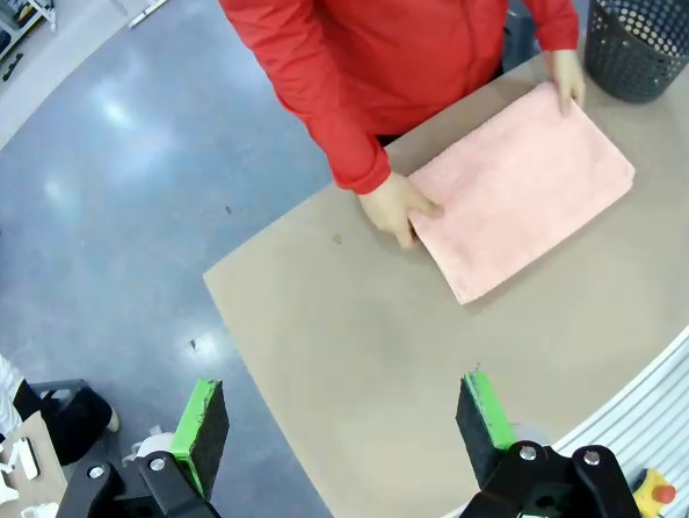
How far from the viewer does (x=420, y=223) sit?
0.692 meters

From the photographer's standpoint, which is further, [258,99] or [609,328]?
[258,99]

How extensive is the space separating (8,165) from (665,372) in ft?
13.034

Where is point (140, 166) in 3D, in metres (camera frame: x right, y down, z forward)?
(-1.117, -0.512, 2.092)

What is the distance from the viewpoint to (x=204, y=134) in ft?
6.675

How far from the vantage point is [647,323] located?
0.580 m

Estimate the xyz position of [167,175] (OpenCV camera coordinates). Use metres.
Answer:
(-0.915, -0.433, 2.021)

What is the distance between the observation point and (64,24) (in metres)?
2.982

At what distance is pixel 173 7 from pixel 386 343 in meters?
2.978

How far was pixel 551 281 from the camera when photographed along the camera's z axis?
0.643m

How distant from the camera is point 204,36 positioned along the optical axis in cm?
228.6

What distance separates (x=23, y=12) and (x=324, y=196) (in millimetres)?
5035

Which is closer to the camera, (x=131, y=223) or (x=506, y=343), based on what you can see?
(x=506, y=343)

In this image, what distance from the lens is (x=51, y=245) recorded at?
2.132 meters

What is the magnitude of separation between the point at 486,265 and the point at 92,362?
79.03 inches

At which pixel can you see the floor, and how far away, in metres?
(115,158), 2.170 metres

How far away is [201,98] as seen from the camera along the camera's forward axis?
2.119 m

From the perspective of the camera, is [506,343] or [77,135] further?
[77,135]
